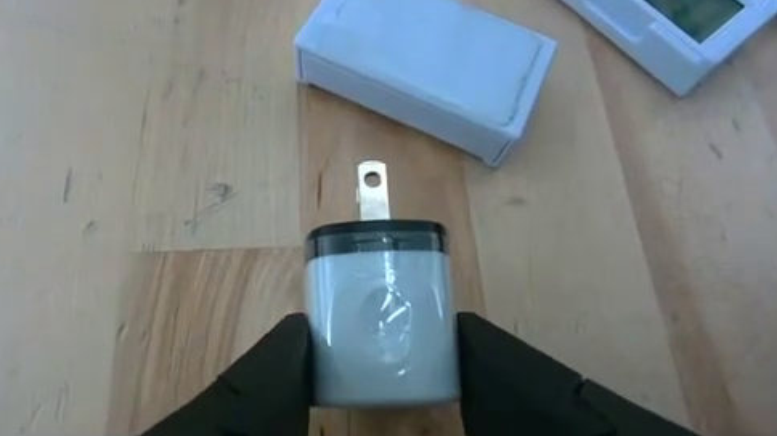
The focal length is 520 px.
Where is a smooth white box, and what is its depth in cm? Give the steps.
Pixel: (427, 60)
Edges: (313, 11), (534, 108)
Size in the image = sqrt((534 - 313)^2 + (108 - 11)^2) = 241 px
Actual size: about 6.2 cm
Depth = focal length * actual size / size in the image = 520 * 6.2 / 241 = 13.4 cm
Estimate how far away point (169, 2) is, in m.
0.15
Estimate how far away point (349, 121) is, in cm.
14.2
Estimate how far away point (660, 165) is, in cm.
14.2
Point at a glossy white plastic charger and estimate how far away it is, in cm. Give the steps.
Pixel: (381, 321)
Edges: (305, 291), (449, 279)
Size in the image = sqrt((449 - 305)^2 + (291 - 279)^2) = 144 px
Actual size: about 2.7 cm
Depth = focal length * actual size / size in the image = 520 * 2.7 / 144 = 9.8 cm
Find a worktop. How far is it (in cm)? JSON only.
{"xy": [61, 238], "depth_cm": 12.7}
